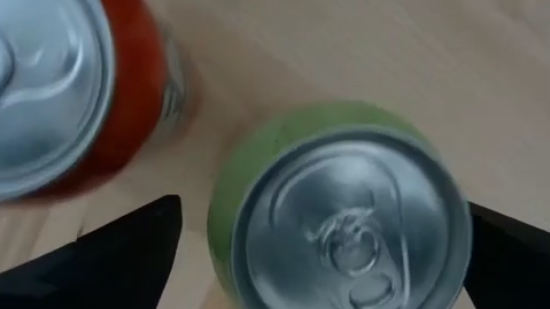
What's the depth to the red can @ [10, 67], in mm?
roughly 69 mm

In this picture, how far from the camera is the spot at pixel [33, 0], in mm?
roughly 70 mm

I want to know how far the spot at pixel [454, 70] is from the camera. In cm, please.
roughly 20.5 cm

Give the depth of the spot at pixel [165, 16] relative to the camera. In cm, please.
roughly 18.6 cm

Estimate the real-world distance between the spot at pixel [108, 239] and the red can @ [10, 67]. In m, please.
roughly 0.038 m

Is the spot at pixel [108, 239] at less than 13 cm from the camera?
yep

